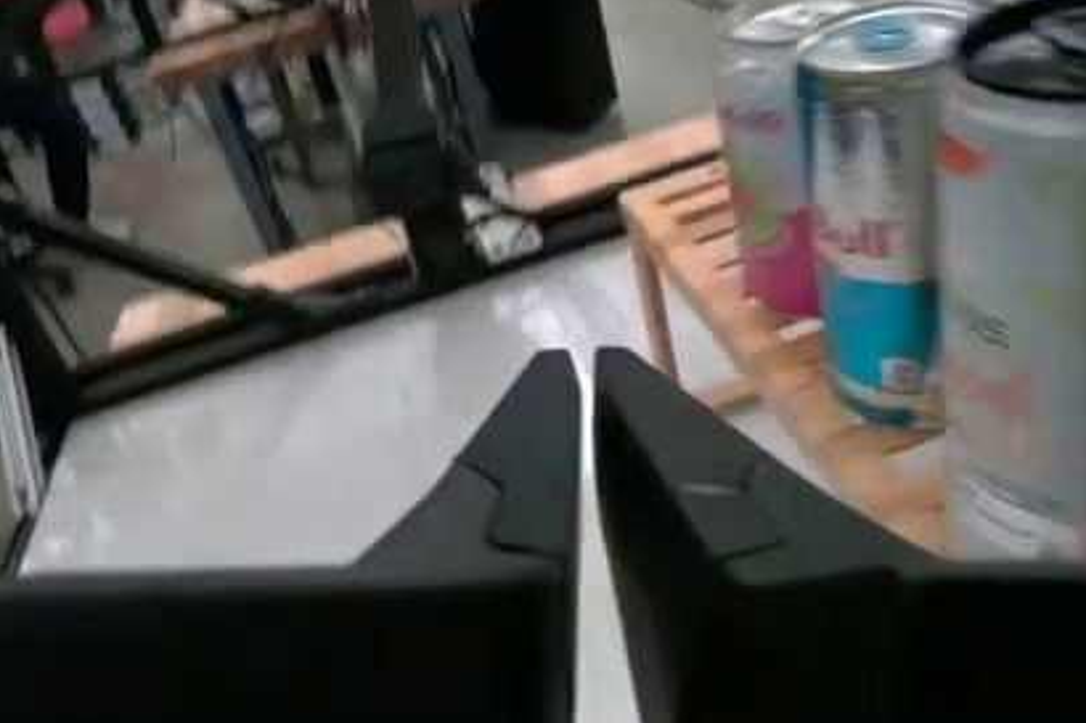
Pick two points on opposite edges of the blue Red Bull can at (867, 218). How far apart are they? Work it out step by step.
Actual size ≈ 13.5 cm
Edges: (851, 407), (886, 4)
Size in pixels = √((886 − 851)² + (407 − 4)²) = 405 px
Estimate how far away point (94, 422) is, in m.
0.756
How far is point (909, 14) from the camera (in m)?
0.265
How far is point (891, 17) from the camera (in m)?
0.267
